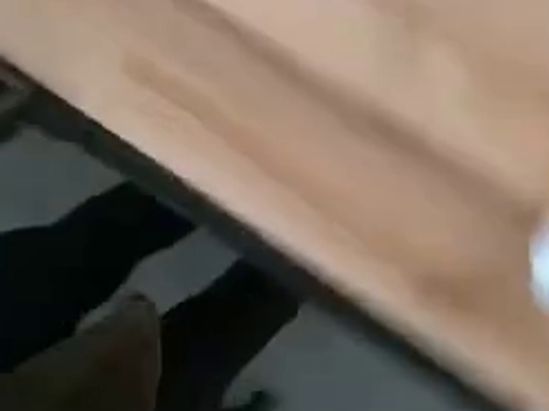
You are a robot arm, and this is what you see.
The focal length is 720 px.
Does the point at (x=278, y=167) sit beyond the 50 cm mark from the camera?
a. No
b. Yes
a
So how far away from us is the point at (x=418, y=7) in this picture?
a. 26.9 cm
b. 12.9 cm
a
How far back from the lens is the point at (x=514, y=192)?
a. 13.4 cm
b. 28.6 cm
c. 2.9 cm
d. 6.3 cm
b
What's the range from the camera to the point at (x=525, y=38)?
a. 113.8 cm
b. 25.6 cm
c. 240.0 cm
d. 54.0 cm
b
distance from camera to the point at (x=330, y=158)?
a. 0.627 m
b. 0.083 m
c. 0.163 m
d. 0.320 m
d
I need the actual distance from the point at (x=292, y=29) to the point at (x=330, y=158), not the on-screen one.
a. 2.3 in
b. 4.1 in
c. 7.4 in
a
